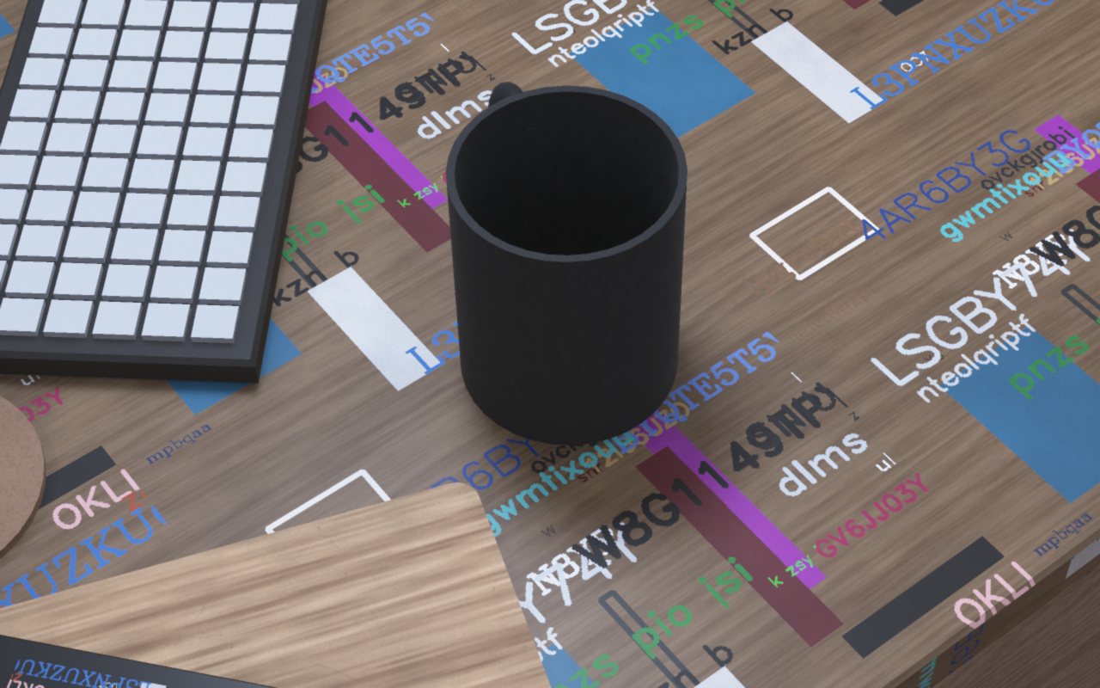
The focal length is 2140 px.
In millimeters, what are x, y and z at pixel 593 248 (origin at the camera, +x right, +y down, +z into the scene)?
(17, -37, 836)

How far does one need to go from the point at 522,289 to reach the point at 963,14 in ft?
1.023

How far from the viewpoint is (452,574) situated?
30.02 inches

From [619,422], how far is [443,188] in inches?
5.73

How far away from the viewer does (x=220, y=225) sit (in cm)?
85.0

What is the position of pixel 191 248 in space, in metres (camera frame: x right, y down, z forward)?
(-0.141, -0.038, 0.843)

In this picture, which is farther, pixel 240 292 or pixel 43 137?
pixel 43 137

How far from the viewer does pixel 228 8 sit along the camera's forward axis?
930mm

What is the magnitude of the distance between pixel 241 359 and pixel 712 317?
0.184 metres

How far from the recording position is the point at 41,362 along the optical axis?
81.7 centimetres

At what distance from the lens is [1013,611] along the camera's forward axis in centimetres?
76.6

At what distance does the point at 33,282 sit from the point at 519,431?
0.658 feet

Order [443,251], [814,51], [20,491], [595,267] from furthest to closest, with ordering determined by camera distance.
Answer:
[814,51] → [443,251] → [20,491] → [595,267]

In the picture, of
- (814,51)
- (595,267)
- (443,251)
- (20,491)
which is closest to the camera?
(595,267)

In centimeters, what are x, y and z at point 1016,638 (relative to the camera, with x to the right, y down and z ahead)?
(39.0, 24.6, 179.1)

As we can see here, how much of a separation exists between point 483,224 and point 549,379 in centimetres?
7.0

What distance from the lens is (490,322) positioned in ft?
2.498

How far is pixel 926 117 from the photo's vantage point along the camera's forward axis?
90.6 cm

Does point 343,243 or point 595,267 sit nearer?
point 595,267

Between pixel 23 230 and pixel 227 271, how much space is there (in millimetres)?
86

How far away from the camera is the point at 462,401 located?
0.815 metres

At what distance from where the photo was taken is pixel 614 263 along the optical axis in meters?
0.726
